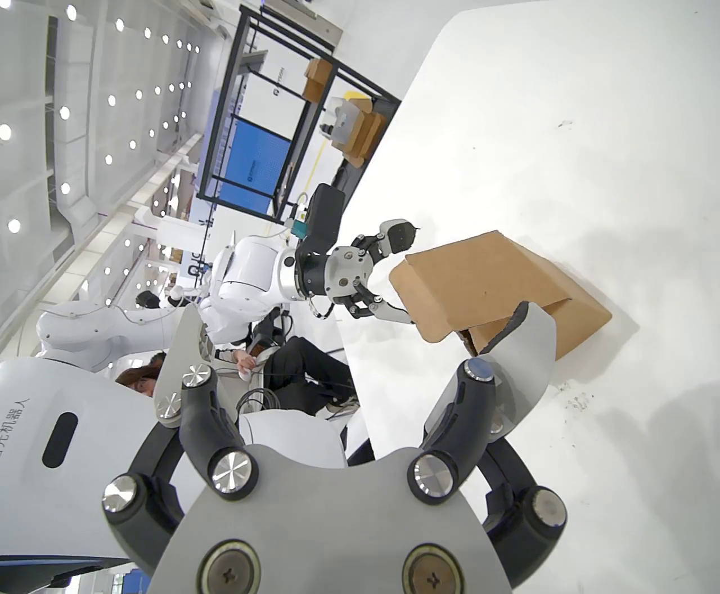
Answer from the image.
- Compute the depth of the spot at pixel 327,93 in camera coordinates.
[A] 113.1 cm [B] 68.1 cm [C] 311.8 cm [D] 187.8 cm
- A
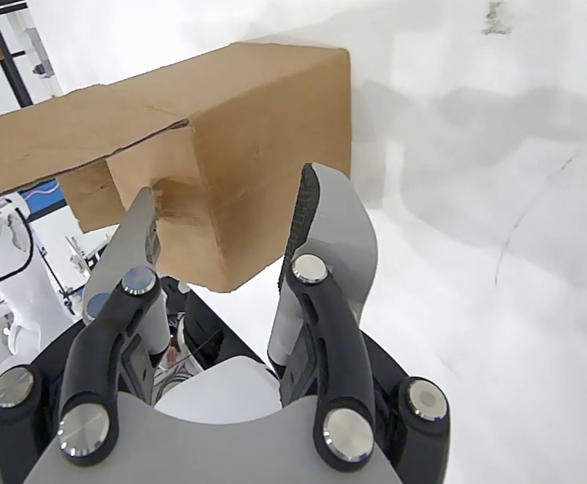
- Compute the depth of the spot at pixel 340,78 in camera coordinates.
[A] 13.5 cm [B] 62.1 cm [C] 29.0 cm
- A
